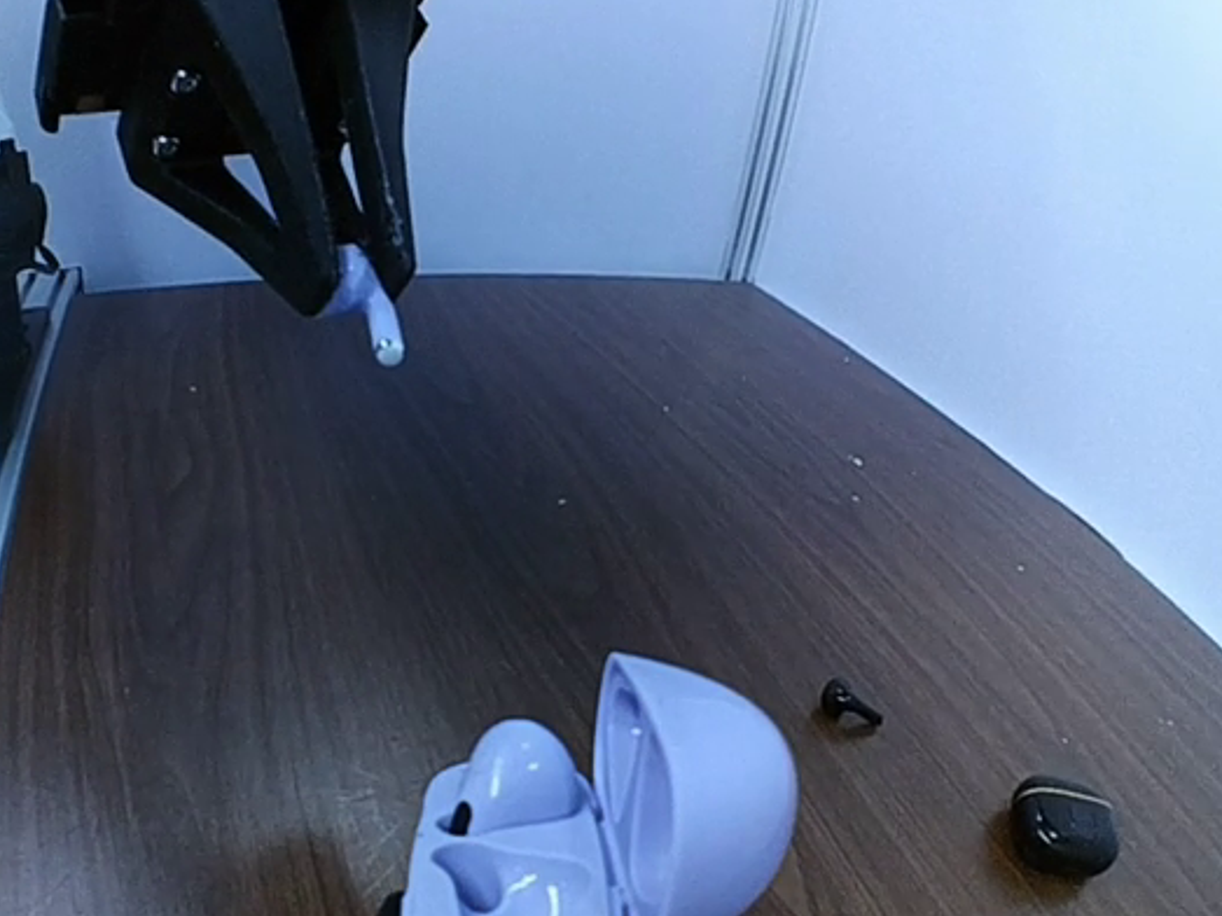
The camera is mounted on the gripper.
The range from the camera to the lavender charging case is 2.5 inches.
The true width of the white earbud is 0.5 inches.
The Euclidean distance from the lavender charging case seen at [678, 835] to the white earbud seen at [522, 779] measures 1.0 inches.
